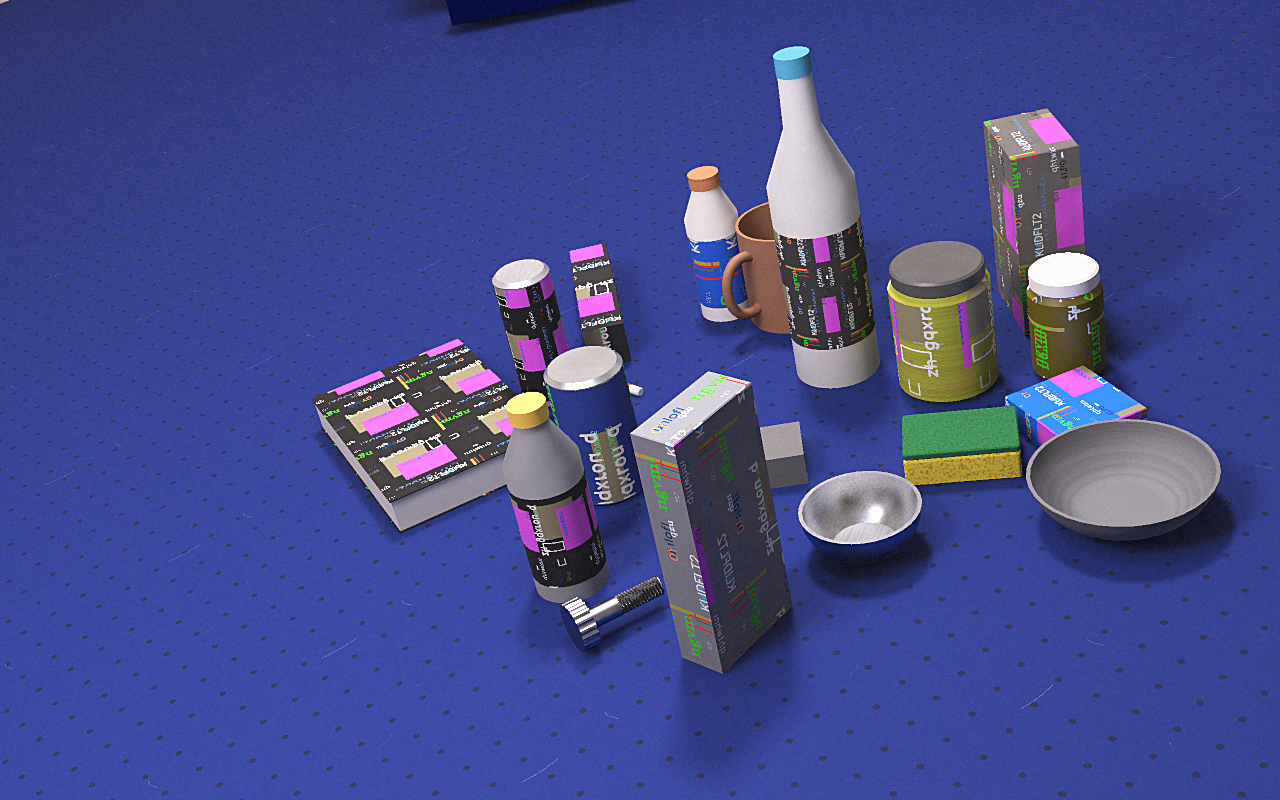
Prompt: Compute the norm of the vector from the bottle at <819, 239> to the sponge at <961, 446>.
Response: 0.22 m

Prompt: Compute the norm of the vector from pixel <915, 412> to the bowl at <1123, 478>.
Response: 0.20 m

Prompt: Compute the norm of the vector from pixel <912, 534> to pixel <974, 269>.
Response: 0.26 m

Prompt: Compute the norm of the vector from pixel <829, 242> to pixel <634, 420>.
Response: 0.23 m

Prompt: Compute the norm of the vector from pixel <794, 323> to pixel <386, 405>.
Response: 0.39 m

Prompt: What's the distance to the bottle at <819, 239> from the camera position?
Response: 1.37 m

